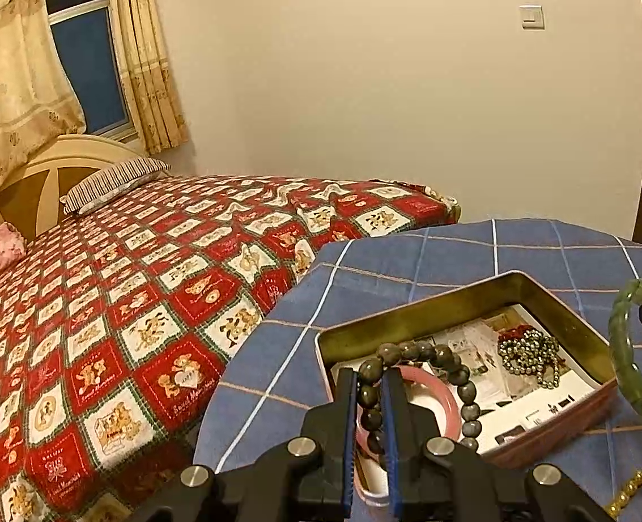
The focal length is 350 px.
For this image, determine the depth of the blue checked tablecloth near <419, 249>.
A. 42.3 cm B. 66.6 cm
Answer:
A
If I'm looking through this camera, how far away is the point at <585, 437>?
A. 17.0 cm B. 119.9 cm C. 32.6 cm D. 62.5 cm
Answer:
A
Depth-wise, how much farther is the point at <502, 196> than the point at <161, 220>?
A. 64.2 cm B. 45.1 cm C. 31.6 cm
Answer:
B
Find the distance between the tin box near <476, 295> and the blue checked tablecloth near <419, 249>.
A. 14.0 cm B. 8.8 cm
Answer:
A
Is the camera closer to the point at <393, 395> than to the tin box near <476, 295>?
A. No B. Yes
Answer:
B
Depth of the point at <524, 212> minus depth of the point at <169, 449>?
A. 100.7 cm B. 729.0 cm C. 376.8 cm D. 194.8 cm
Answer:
A
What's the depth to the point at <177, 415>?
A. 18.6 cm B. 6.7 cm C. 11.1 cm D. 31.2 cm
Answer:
D
